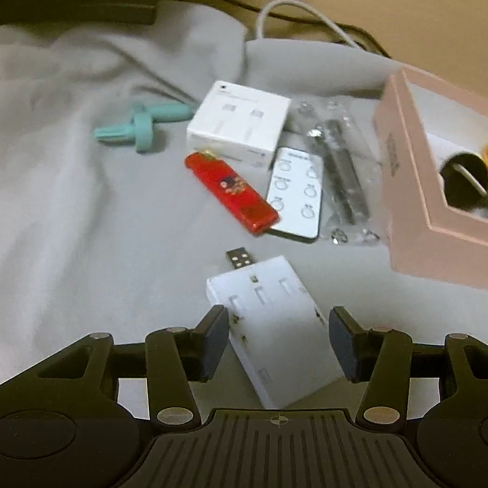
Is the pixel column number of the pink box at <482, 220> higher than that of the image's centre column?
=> Yes
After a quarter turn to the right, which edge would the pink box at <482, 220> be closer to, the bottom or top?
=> Bottom
